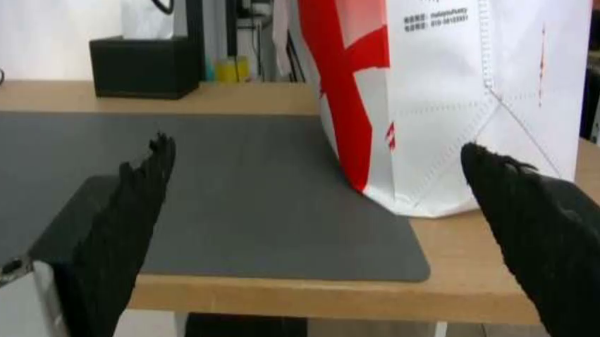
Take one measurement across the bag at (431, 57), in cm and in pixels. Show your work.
Physical size ≈ 27.9 cm
Endpoints: (306, 57), (586, 57)
Size in the image = 586 − 306 = 280 px
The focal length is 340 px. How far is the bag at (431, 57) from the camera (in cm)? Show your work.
Depth = focal length × physical size / size in the image = 340 × 27.9 / 280 = 33.9 cm
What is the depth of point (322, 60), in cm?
38.2
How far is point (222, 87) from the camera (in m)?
0.837
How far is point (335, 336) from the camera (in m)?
1.273
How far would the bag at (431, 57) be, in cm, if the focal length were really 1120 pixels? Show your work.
Depth = focal length × physical size / size in the image = 1120 × 27.9 / 280 = 111.6 cm
